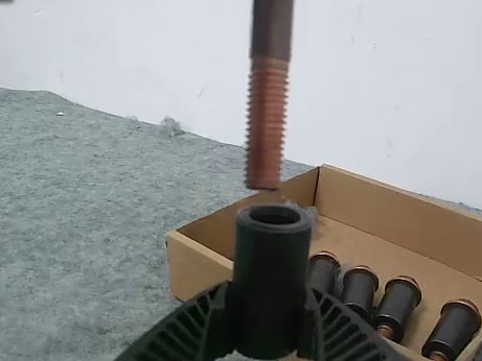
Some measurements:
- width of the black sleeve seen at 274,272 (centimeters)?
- 1.8cm.
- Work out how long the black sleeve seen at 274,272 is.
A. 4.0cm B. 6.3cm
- A
